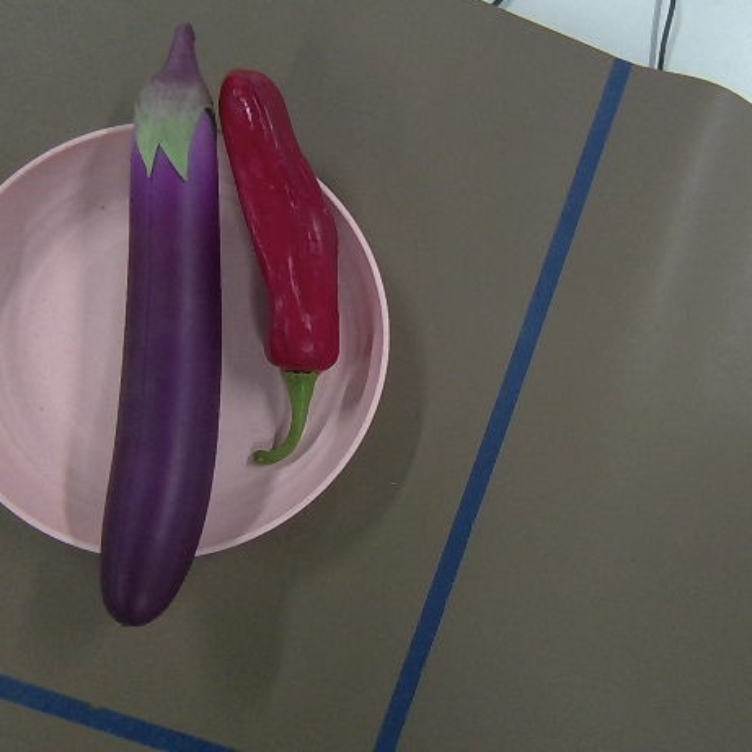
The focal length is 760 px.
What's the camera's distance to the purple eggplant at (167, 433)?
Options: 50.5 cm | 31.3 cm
31.3 cm

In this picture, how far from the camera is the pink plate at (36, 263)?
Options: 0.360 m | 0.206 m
0.360 m

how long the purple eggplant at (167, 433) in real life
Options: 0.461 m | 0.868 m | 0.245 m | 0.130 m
0.245 m

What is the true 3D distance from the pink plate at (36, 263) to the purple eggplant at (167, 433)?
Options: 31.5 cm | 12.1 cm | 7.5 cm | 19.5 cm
12.1 cm

